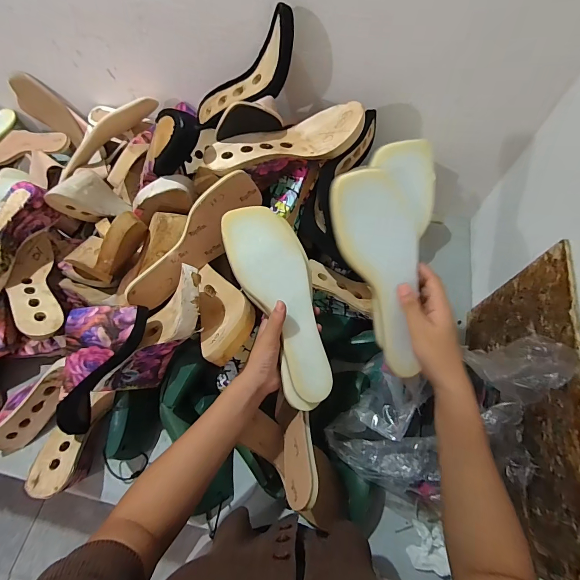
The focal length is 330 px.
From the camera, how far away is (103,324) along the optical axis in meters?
0.414

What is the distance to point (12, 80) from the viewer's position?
2.239 ft

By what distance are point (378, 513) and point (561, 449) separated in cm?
27.7

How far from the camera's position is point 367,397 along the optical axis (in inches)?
20.81

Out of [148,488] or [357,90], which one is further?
[357,90]

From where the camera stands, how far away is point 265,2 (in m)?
0.468

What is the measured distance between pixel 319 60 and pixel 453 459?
0.581 m

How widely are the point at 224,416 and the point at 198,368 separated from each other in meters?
0.111

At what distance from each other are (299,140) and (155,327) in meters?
0.349

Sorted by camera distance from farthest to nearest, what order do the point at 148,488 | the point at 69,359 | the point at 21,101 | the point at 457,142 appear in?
the point at 21,101
the point at 457,142
the point at 69,359
the point at 148,488

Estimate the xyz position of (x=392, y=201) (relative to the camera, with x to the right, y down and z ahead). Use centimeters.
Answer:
(11.1, -9.6, 35.9)

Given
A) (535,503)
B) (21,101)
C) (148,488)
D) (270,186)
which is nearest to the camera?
(148,488)

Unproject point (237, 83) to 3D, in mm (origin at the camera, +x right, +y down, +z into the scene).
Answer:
(-86, -340, 547)

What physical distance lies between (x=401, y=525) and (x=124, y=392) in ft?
1.545

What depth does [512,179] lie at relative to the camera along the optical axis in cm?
60.0

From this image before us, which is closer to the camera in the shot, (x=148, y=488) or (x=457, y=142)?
(x=148, y=488)

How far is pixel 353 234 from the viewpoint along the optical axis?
1.181 ft

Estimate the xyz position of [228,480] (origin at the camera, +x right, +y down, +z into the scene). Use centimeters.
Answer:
(-9.9, 30.6, 53.5)

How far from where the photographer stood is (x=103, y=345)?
423mm

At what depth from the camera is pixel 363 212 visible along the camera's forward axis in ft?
1.166

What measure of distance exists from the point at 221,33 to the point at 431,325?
0.533 metres

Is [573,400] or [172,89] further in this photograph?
[172,89]

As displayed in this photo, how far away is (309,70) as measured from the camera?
1.781ft
